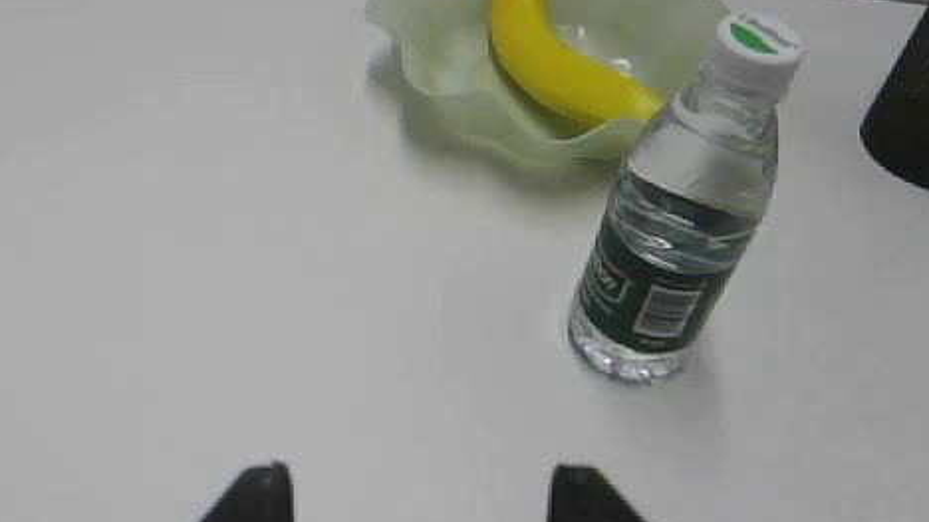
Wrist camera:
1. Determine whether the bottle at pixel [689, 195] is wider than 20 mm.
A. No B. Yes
B
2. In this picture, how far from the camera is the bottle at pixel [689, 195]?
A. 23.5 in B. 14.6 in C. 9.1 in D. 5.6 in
B
